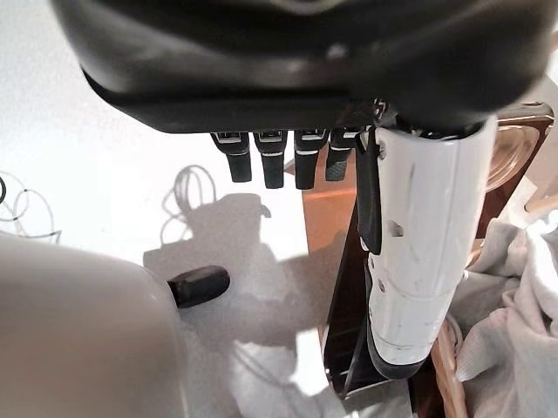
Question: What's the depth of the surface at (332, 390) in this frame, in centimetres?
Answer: Around 51.0 centimetres.

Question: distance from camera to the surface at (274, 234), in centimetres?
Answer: 53.6 centimetres or so.

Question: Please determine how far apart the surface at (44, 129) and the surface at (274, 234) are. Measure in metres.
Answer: approx 0.439 metres

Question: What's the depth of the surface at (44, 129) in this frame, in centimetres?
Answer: It's roughly 48.6 centimetres from the lens.

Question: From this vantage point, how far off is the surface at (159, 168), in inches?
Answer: It's about 20.2 inches away.

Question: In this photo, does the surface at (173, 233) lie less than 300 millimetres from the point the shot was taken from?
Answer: No.

